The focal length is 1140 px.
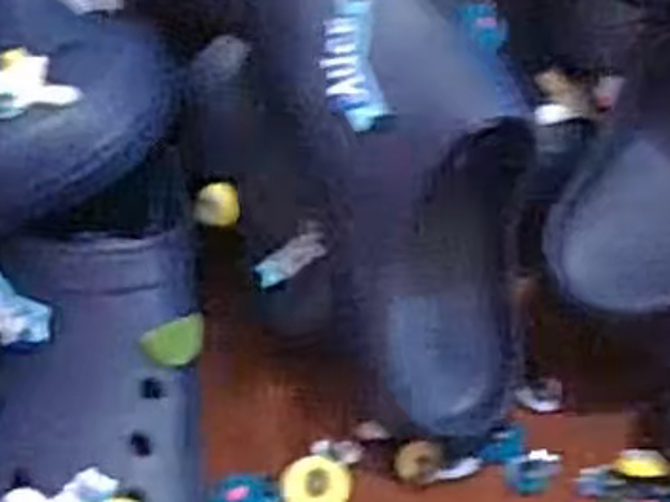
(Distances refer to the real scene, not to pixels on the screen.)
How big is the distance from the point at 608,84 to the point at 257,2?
0.627 ft

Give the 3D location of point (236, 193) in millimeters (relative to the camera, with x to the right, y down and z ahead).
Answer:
(-53, -32, 622)

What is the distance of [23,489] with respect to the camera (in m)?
0.51

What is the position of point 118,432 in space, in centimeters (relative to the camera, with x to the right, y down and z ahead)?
(-9.5, 7.9, 51.8)

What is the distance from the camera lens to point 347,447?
584 mm

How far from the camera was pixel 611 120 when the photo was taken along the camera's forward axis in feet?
1.90

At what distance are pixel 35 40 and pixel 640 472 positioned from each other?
0.37 metres

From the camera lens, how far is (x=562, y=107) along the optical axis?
602 millimetres

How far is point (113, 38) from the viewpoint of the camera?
23.36 inches

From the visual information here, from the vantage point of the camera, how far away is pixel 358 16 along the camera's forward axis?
52.9 cm

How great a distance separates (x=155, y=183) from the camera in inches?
24.28

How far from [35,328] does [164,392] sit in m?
0.06

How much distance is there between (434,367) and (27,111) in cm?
22.5

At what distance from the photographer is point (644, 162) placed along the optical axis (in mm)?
574

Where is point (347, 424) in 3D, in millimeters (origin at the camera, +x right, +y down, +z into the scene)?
(7, 90, 605)

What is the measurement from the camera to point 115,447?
0.52 meters
